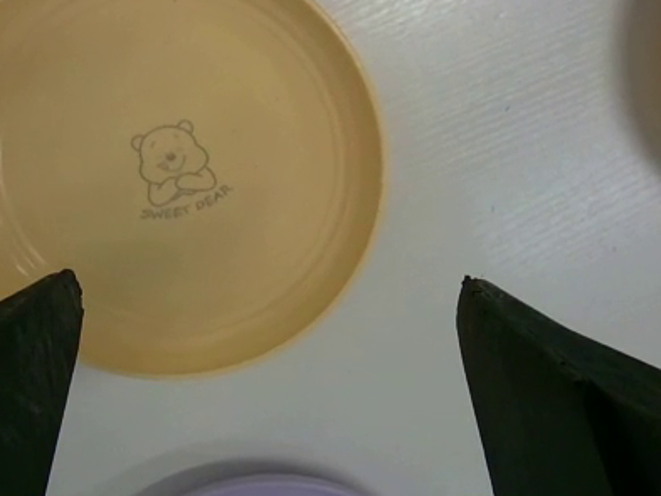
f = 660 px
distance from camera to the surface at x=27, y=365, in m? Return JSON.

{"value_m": 0.115}

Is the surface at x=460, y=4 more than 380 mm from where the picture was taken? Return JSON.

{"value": false}

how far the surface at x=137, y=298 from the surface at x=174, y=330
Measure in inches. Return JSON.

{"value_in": 1.0}

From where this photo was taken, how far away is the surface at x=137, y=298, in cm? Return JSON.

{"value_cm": 32.3}

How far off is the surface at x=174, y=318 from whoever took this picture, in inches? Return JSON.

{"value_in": 12.9}

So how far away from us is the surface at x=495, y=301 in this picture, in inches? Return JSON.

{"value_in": 5.0}

